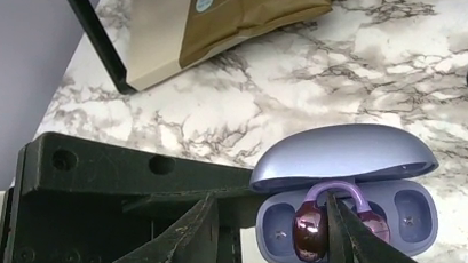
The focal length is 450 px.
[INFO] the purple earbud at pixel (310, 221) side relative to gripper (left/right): right
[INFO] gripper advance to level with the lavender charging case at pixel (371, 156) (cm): 0.7
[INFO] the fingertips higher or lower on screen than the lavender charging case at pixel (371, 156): lower
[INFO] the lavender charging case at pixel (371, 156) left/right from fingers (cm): 3.1 to the right
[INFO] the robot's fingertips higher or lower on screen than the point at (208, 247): higher
